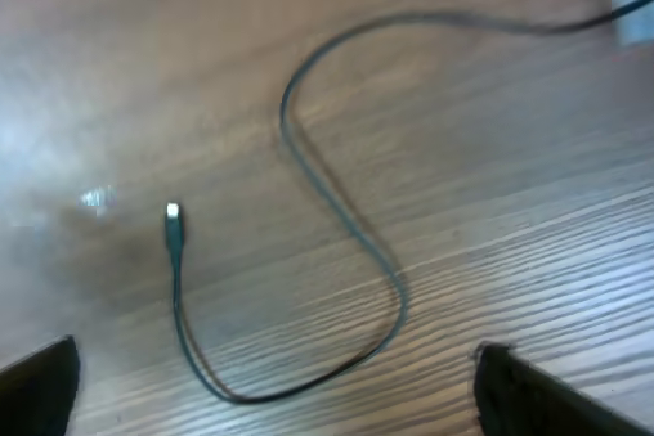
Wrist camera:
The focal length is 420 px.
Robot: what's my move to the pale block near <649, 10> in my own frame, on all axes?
0.217 m to the right / 0.076 m up / 0.200 m forward

